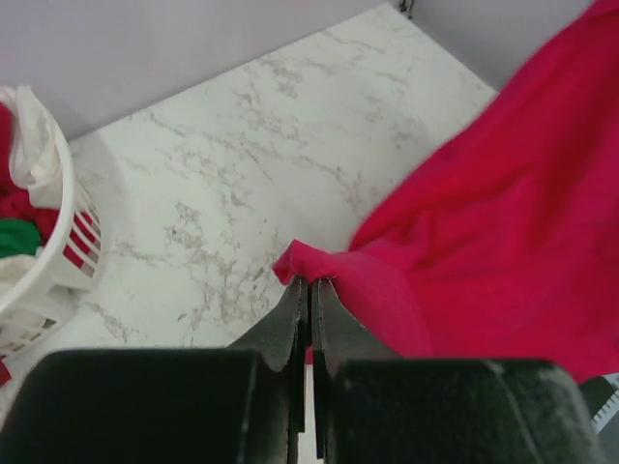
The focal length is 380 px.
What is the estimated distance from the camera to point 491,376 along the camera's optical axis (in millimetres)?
32

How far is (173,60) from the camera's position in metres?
0.681

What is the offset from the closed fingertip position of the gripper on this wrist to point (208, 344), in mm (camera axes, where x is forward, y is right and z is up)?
(385, -149, -138)

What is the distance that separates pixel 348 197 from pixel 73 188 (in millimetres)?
403

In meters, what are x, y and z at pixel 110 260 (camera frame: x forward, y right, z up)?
(0.579, -0.314, -0.041)

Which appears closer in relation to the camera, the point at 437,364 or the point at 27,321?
the point at 437,364

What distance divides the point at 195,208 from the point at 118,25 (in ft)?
0.992

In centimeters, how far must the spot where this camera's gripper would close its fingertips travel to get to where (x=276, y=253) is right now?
45.5

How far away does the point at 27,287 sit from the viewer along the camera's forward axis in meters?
0.402

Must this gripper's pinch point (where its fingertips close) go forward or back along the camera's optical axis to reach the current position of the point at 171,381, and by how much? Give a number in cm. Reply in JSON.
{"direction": "back", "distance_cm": 11.7}

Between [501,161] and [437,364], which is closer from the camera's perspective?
[437,364]

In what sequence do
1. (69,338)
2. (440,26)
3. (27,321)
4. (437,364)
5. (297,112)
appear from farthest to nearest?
(440,26) → (297,112) → (69,338) → (27,321) → (437,364)

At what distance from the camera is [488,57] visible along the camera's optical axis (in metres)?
0.841

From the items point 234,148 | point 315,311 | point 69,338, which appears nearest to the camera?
point 315,311

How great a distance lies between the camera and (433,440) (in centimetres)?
2.9

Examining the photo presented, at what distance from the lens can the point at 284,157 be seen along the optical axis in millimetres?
684

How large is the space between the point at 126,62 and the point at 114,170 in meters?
0.182

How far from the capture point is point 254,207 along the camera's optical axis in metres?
0.636

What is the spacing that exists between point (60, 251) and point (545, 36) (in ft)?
2.926

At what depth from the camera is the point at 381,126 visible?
0.731 meters

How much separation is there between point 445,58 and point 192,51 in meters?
0.533

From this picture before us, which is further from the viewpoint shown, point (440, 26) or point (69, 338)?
point (440, 26)

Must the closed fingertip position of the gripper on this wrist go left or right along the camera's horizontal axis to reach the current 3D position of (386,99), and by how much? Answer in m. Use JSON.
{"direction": "right", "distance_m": 0.146}

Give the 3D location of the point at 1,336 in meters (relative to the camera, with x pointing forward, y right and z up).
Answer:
(0.436, -0.365, -0.120)

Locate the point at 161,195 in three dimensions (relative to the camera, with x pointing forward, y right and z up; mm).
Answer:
(633, -258, 64)

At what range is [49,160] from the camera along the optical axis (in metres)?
0.471

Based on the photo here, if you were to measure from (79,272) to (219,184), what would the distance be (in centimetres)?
25.1
